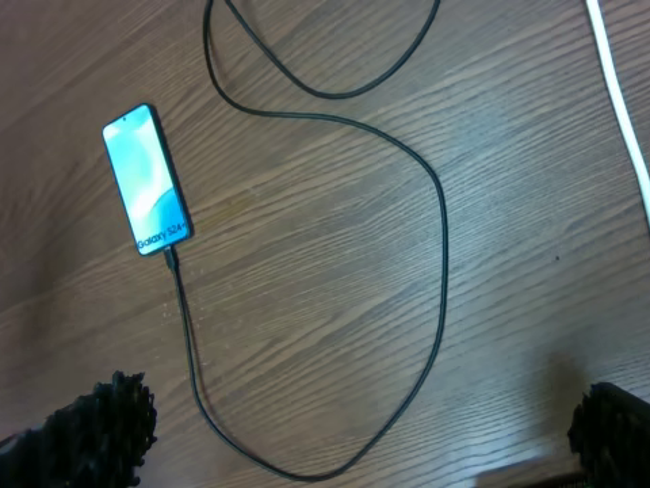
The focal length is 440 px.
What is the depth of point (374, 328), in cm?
42.2
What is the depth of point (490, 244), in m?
0.388
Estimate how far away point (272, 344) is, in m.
0.456
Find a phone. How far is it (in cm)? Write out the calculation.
Pixel: (138, 153)
Opposite edges: (126, 113), (166, 245)
Size in the image = sqrt((166 - 126)**2 + (245 - 113)**2) = 138 px
Real size ~ 15.6 cm
Depth = focal length * real size / size in the image = 440 * 15.6 / 138 = 49.7 cm
